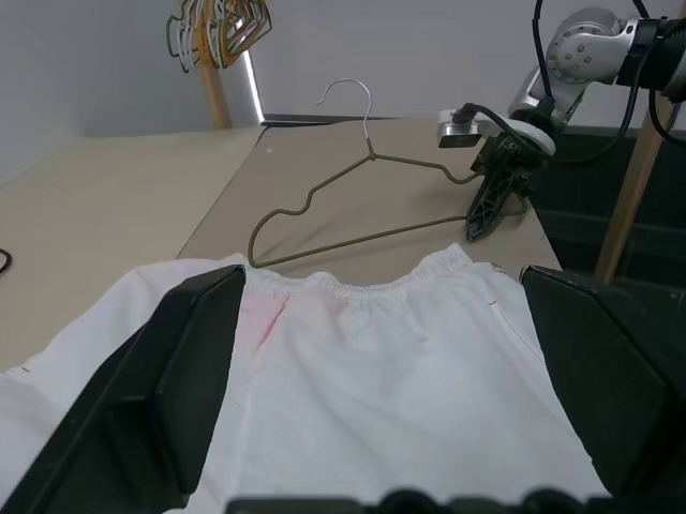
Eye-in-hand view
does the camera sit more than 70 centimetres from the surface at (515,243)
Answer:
no
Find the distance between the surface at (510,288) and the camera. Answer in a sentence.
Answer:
It's about 31.9 centimetres away.
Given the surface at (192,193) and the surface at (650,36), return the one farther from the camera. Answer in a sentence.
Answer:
The surface at (192,193), it's more distant.
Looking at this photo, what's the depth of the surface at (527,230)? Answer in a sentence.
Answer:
It's roughly 43.2 centimetres from the lens.
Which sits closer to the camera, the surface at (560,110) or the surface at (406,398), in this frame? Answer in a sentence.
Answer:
The closer one is the surface at (406,398).
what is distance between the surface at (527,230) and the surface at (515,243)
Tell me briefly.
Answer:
Approximately 2.7 centimetres.
